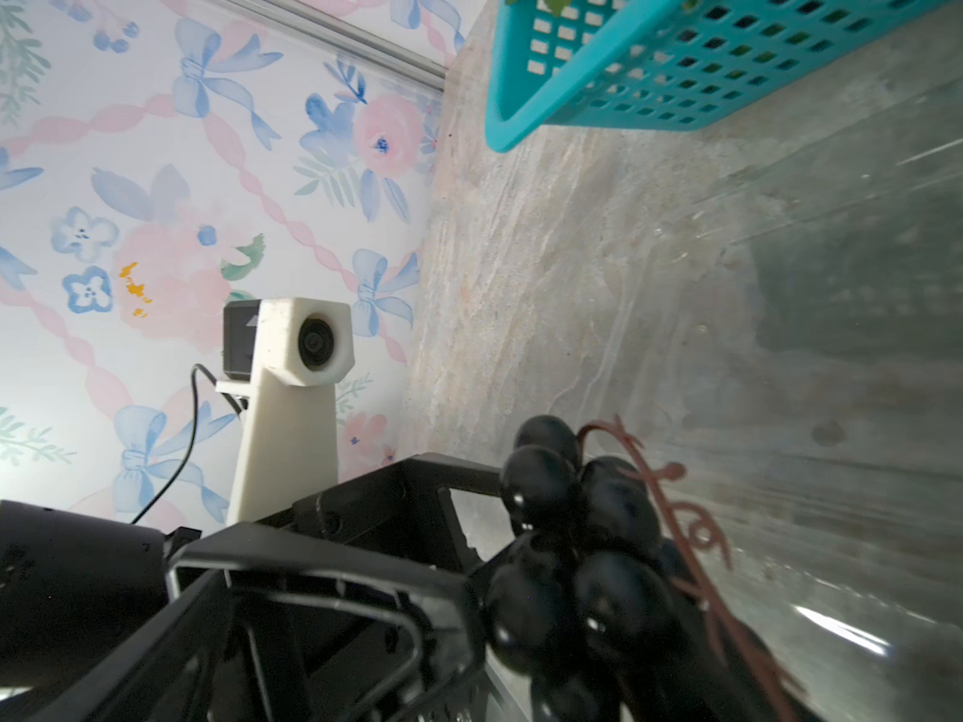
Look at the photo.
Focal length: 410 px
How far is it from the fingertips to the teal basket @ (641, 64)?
It measures 195 millimeters.
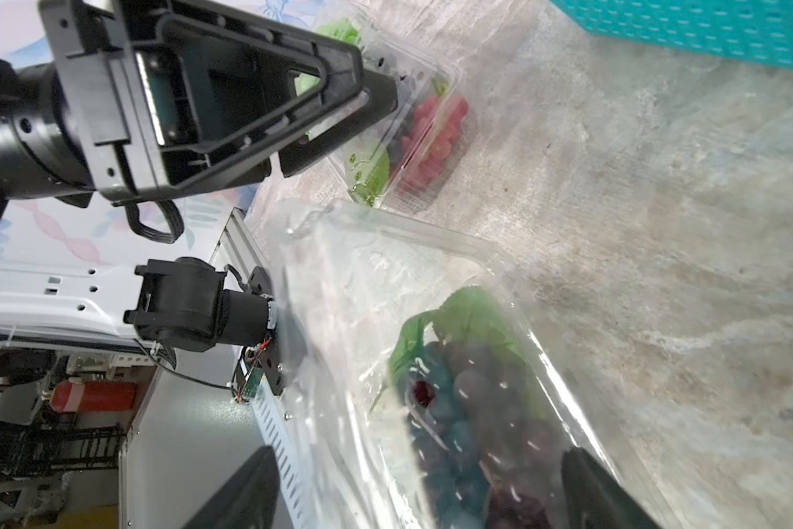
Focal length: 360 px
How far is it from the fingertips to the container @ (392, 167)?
It measures 280 millimeters.
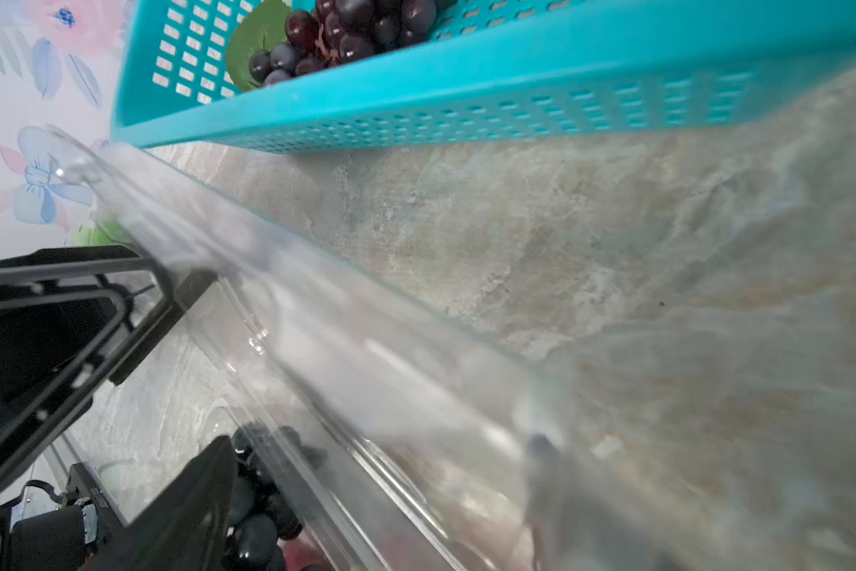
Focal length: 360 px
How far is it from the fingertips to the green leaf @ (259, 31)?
It measures 264 millimeters.
